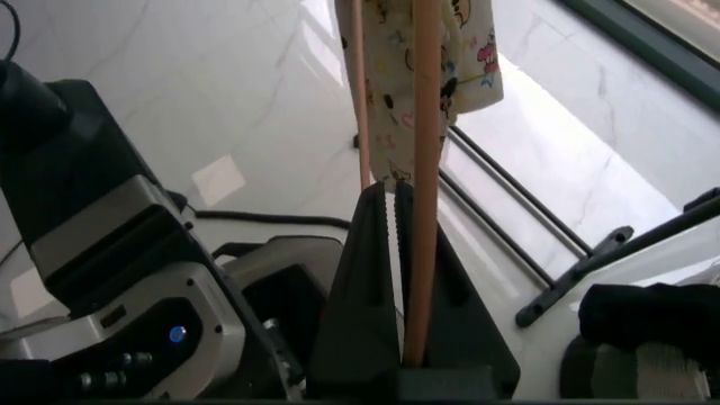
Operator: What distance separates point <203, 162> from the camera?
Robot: 123.5 cm
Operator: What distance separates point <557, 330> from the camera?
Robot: 96.3 cm
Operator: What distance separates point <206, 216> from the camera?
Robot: 115.7 cm
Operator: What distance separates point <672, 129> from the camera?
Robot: 110.6 cm
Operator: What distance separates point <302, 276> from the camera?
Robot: 81.6 cm
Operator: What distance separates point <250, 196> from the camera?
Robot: 117.0 cm
